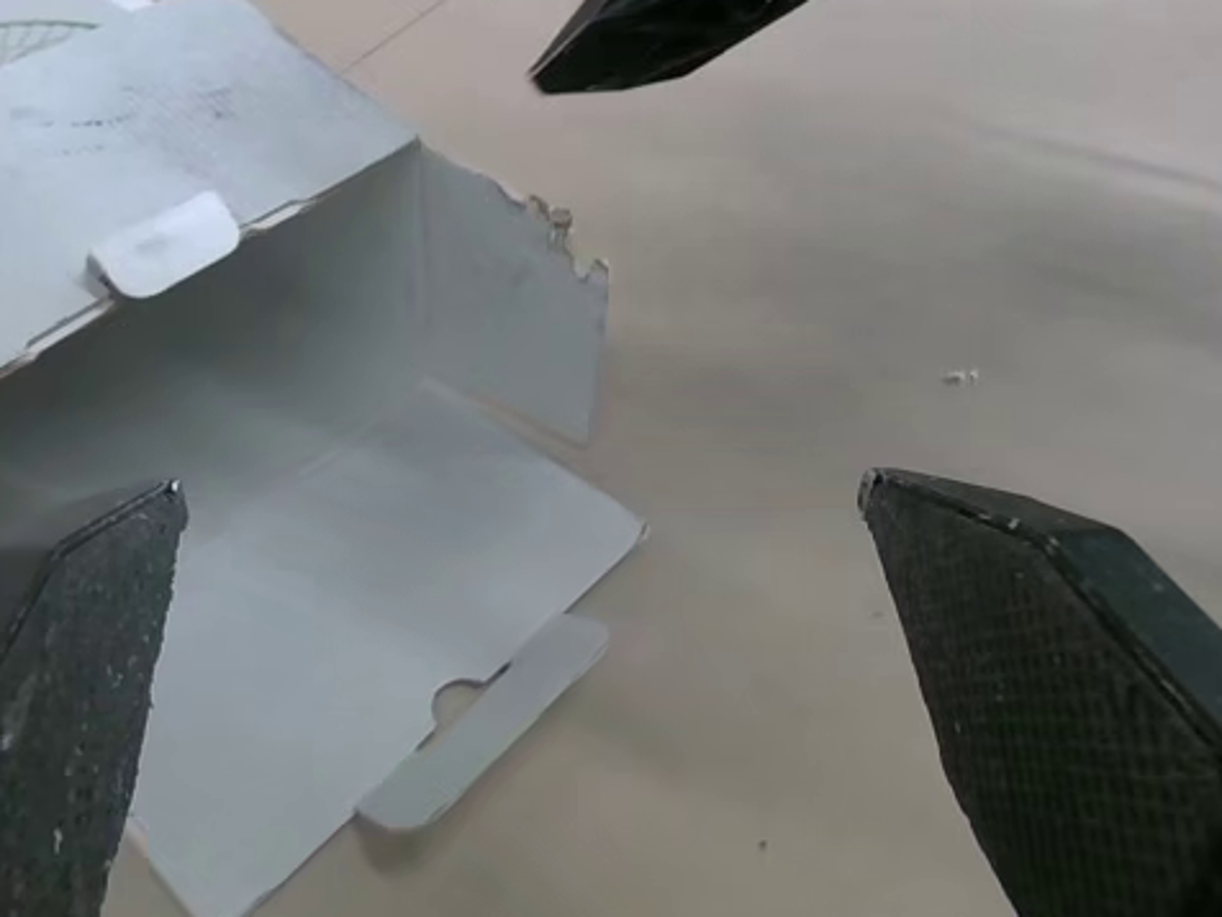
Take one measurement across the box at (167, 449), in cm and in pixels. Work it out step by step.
True size: about 19.9 cm
Edge pixels: (23, 62), (315, 847)
Apparent size = sqrt((315 - 23)^2 + (847 - 62)^2) = 838 px
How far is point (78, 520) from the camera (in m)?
0.08
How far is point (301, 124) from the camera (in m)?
0.25
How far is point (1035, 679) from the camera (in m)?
0.07
